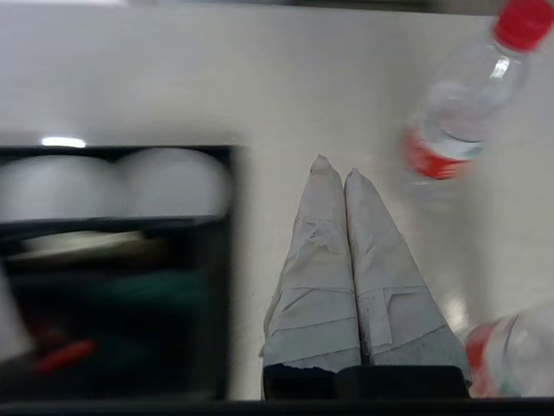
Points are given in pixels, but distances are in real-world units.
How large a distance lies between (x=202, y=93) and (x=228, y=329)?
10.21 inches

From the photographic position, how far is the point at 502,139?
41.2 cm

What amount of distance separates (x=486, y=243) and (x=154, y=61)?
419 mm

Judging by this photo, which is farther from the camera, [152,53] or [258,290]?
[152,53]

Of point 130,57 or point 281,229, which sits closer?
point 281,229

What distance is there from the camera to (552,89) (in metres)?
0.45

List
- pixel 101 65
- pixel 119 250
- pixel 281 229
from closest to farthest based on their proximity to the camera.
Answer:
1. pixel 119 250
2. pixel 281 229
3. pixel 101 65

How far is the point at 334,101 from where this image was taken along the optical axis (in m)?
0.43

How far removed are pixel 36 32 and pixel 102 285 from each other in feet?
1.17

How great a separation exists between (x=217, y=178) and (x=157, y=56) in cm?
18.5

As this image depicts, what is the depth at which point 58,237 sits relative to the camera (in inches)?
11.05

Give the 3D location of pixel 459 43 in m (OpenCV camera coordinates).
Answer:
(0.244, -0.221, 0.474)

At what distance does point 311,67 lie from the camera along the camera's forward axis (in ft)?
1.47

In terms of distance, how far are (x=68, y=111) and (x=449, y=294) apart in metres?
0.44

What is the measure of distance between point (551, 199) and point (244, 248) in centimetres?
33.5

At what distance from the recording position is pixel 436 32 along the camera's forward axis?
48.1 cm

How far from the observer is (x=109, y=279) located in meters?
0.28

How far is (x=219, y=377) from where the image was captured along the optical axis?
0.30m

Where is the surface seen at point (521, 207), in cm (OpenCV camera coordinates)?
(26.2, 0.0, 37.5)

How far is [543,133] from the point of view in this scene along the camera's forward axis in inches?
16.44

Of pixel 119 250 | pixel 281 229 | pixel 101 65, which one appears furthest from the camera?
pixel 101 65

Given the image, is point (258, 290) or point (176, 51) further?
point (176, 51)

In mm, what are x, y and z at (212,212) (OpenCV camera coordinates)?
(-60, 4, 355)
